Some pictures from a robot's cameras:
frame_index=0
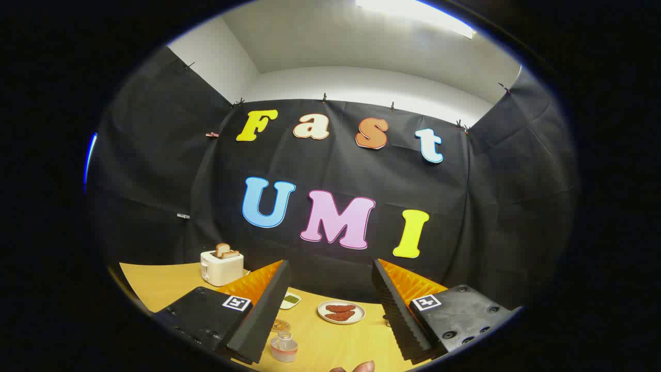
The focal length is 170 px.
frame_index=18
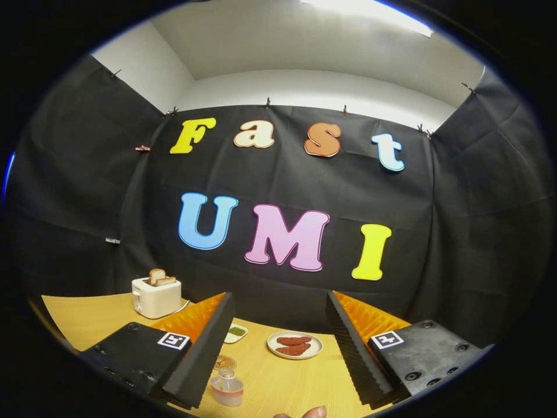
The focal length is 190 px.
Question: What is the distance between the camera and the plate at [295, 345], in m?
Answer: 0.509 m

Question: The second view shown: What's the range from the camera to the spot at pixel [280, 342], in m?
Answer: 0.526 m

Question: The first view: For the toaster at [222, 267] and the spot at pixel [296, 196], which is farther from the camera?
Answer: the spot at pixel [296, 196]

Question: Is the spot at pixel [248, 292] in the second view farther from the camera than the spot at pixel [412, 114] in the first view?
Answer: no

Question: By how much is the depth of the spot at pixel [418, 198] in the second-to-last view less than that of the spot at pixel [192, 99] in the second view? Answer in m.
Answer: 0.484 m

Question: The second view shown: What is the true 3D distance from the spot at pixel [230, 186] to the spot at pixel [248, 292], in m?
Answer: 0.580 m

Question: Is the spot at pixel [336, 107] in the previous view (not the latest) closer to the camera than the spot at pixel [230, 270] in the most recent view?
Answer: no

